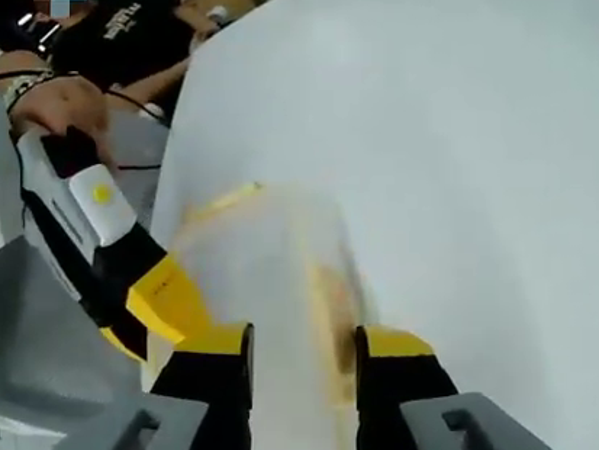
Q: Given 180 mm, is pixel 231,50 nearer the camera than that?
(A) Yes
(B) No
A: (B) No
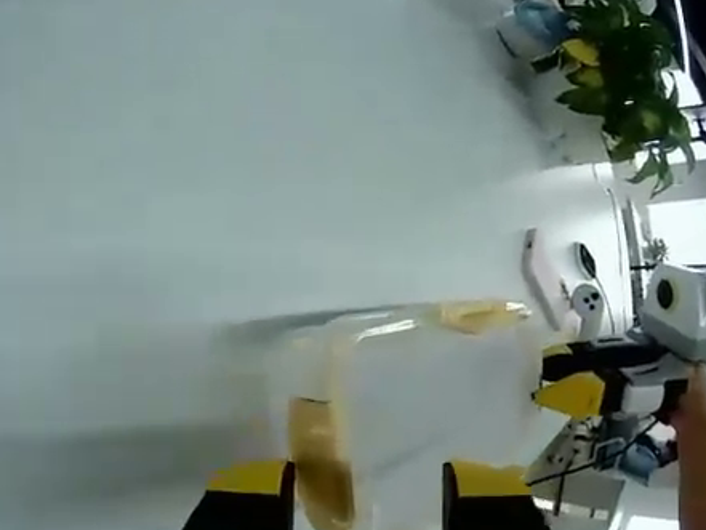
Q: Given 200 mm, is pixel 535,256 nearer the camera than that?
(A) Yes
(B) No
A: (B) No
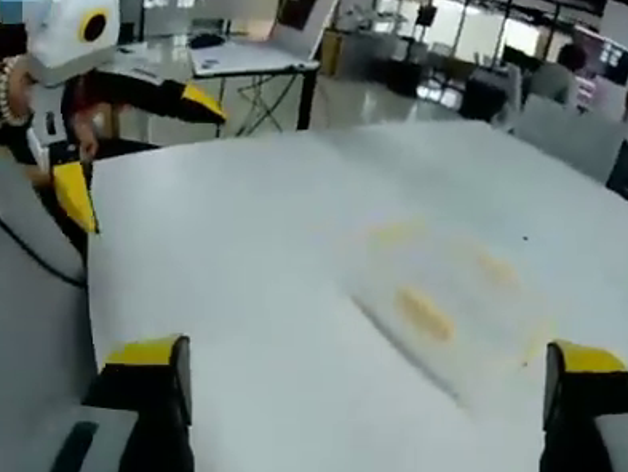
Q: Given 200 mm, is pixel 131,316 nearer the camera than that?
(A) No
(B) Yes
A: (A) No
